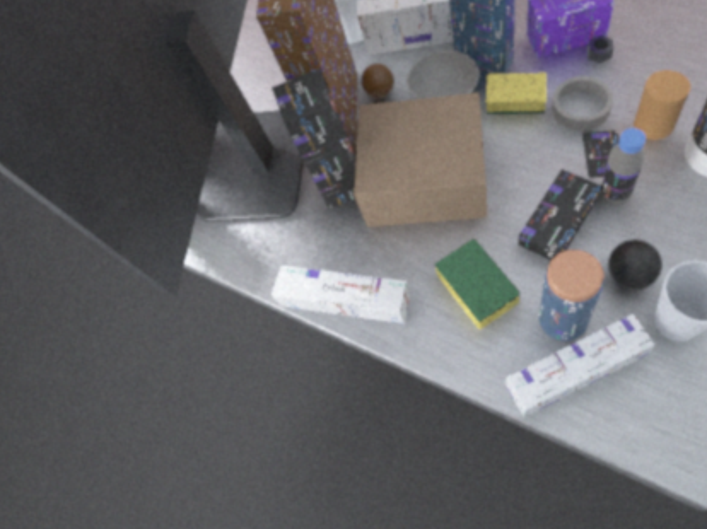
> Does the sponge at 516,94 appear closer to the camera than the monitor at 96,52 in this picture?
No
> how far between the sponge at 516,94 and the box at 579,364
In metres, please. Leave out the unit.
0.448
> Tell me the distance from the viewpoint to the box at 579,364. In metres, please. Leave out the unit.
0.643
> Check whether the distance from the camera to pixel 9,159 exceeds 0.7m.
No
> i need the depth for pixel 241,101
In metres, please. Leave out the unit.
0.843
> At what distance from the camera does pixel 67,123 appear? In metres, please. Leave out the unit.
0.547
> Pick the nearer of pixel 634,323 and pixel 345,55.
pixel 634,323
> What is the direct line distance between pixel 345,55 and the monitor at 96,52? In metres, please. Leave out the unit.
0.425
